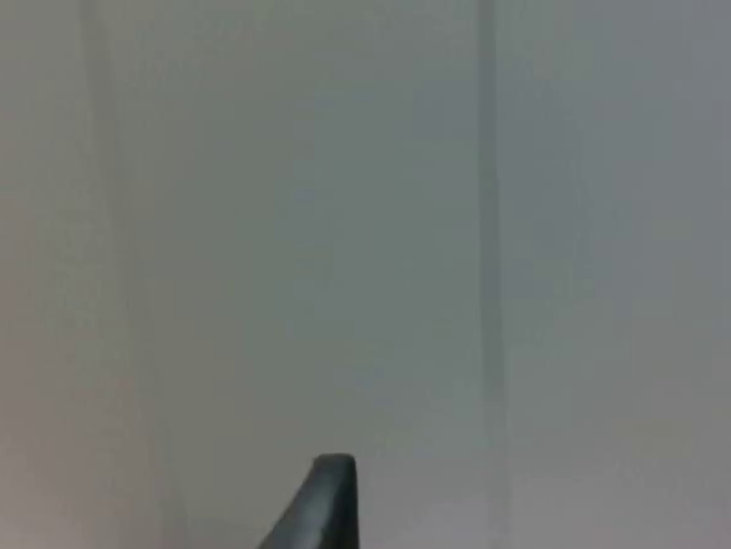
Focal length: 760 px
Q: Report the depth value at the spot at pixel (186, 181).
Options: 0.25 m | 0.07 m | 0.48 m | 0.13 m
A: 0.48 m
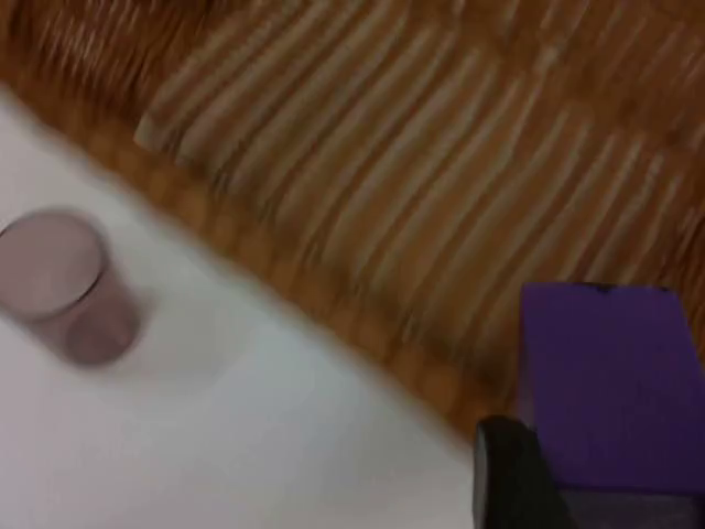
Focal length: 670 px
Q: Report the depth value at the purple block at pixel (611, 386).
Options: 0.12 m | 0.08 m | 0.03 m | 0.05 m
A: 0.12 m
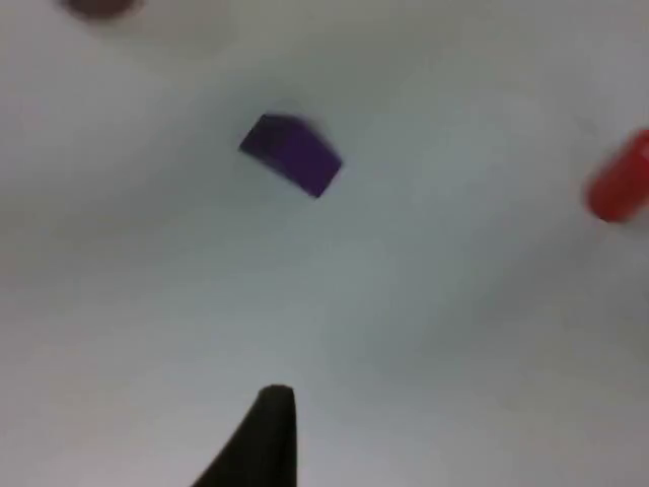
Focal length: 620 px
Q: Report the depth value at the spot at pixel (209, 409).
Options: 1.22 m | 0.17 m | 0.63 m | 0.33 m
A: 0.33 m
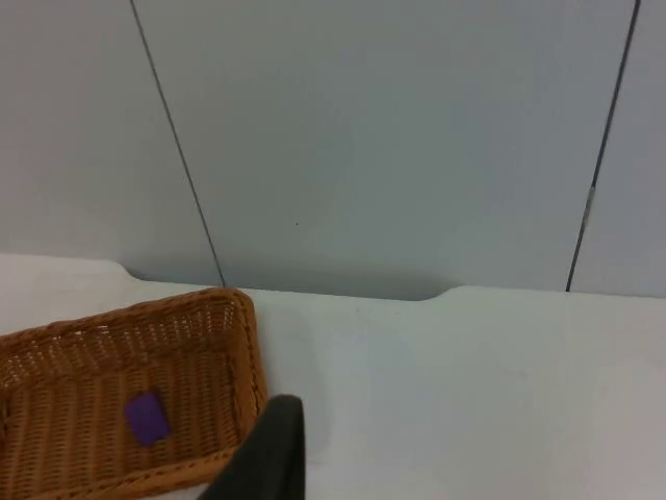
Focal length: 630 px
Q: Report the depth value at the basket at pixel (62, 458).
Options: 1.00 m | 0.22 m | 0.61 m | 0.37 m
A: 0.61 m
